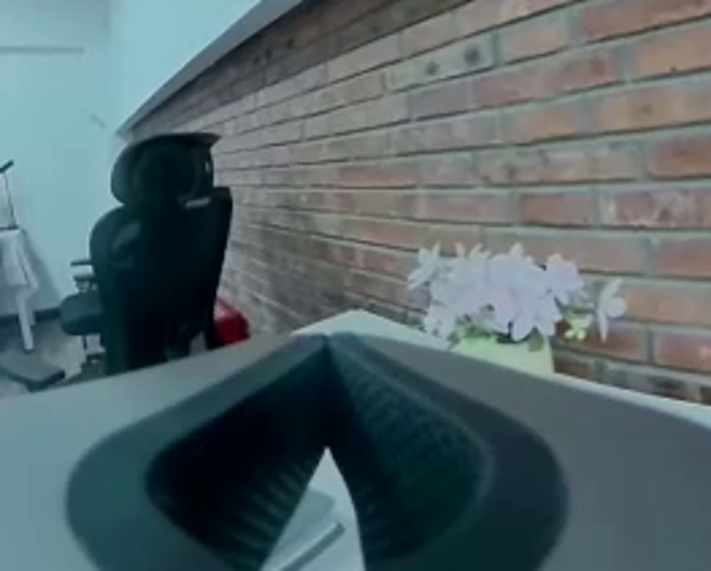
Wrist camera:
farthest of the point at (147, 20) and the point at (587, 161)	the point at (147, 20)
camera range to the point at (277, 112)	1018 millimeters
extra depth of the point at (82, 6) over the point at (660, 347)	1784 millimeters
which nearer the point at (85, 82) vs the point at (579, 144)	the point at (579, 144)
